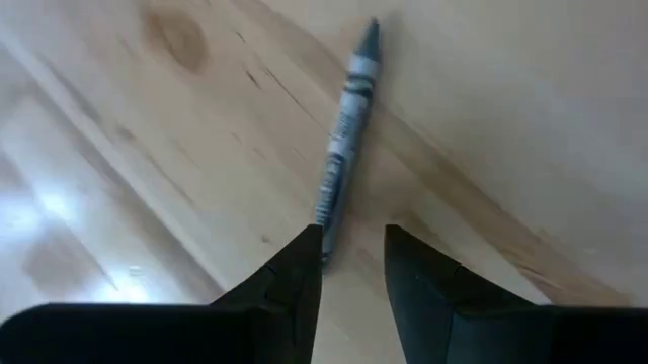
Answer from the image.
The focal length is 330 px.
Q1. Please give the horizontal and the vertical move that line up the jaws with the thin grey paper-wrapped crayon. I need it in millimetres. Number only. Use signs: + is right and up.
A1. [-4, +36]

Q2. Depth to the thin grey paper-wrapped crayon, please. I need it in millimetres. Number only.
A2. 109

